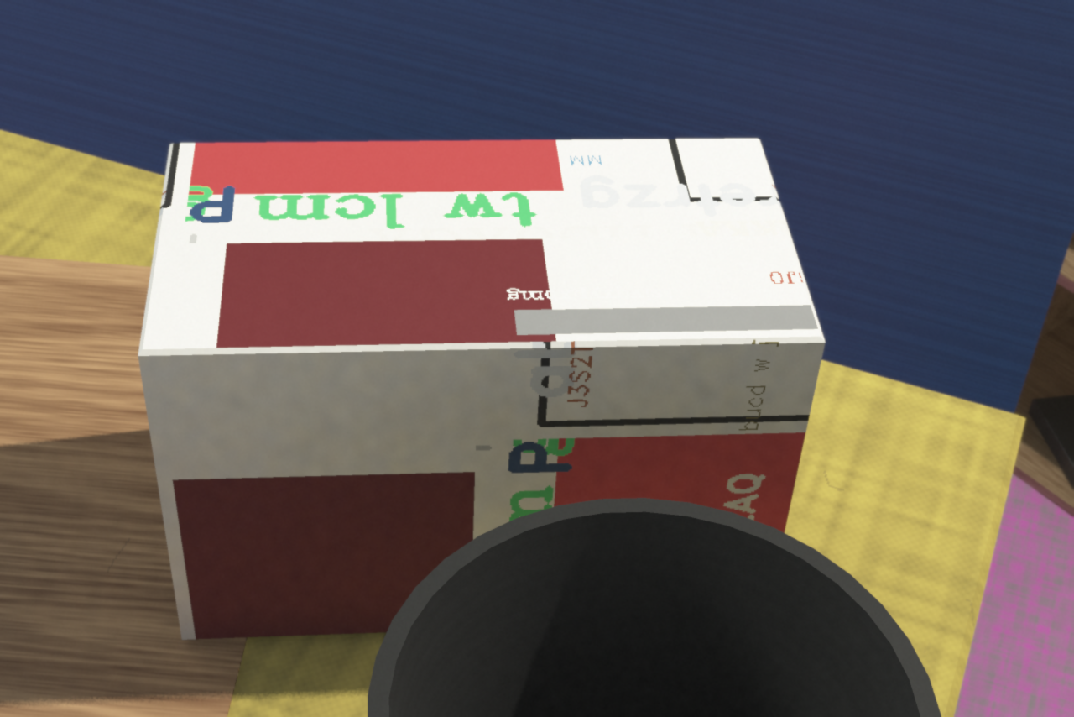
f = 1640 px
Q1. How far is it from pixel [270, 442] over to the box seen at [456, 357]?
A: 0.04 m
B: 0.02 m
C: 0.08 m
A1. A

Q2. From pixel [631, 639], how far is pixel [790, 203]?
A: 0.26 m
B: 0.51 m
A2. B

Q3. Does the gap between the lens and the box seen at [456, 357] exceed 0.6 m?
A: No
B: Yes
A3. A

